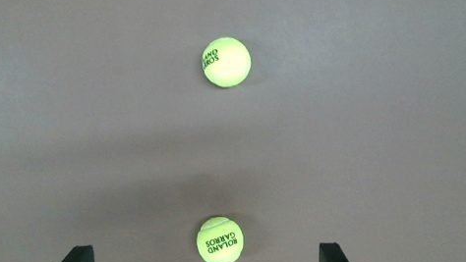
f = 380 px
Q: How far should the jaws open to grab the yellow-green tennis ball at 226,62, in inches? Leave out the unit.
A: 2.6
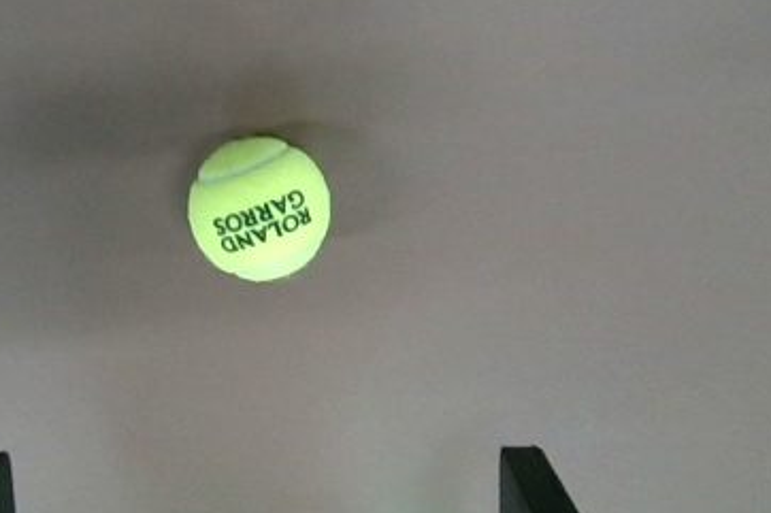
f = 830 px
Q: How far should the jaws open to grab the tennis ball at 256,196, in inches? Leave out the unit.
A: 2.6
